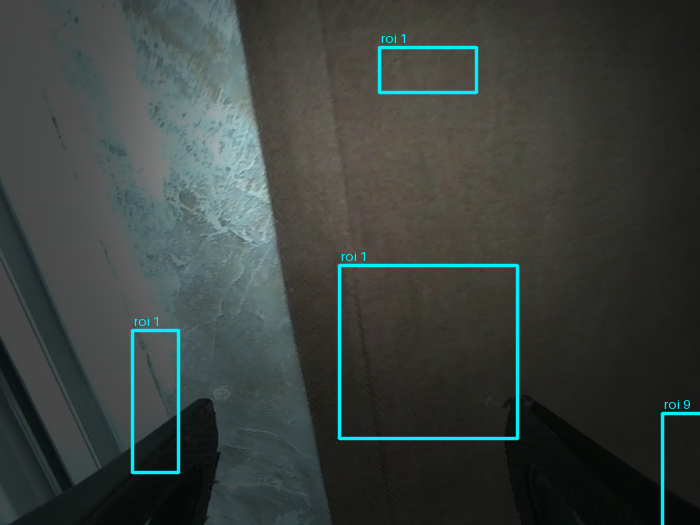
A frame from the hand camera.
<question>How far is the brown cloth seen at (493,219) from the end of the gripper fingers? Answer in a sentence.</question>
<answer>I estimate 7.1 cm.</answer>
